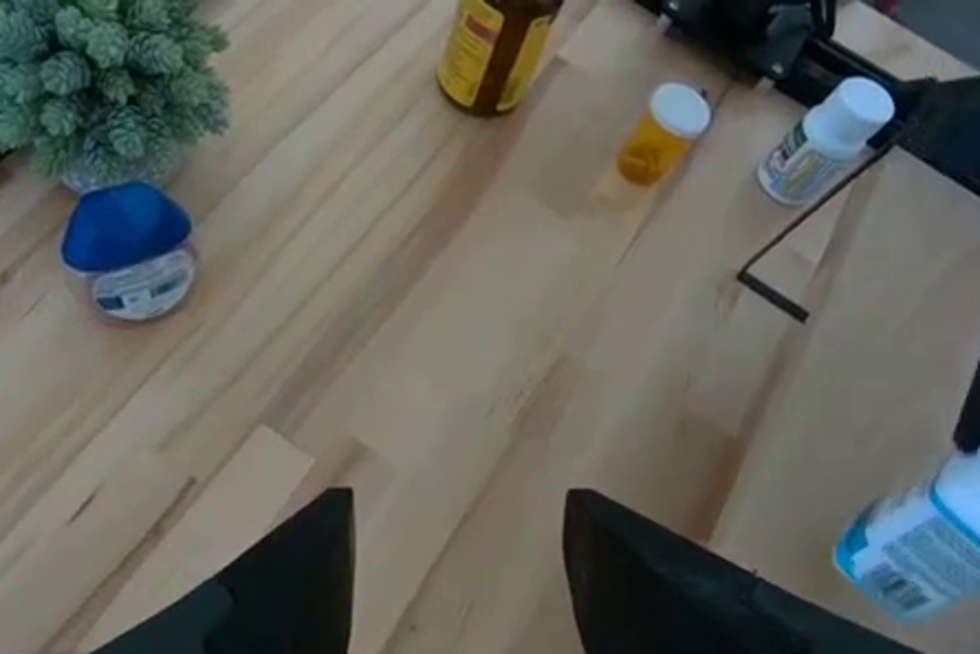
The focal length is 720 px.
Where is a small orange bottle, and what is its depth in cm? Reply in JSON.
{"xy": [672, 124], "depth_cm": 51.8}
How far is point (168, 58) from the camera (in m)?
0.388
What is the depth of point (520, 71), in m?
0.532
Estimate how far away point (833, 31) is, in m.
0.645
